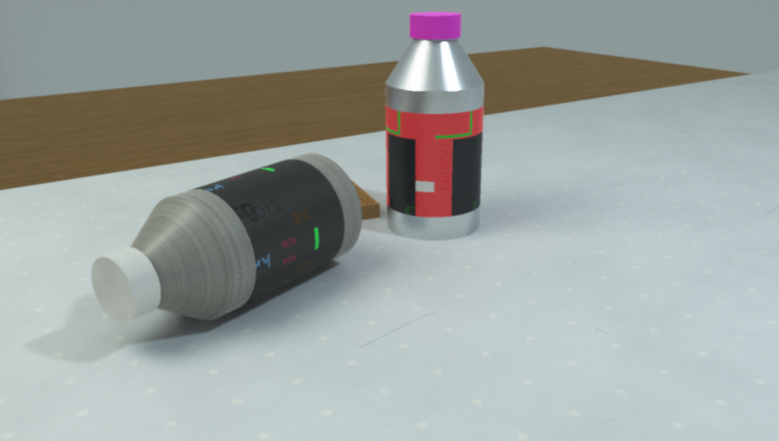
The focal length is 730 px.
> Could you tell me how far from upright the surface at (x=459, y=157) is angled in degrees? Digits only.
0
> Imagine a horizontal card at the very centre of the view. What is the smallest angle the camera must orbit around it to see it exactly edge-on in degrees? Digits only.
20
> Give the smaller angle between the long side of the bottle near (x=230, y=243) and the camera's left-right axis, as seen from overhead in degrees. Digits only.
54
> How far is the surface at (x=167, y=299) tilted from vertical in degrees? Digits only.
25
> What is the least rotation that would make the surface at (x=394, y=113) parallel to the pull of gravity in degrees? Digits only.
1
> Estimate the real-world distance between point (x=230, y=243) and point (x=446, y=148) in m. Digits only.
0.153
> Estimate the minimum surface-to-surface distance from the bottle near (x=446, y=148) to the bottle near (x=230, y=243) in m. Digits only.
0.052
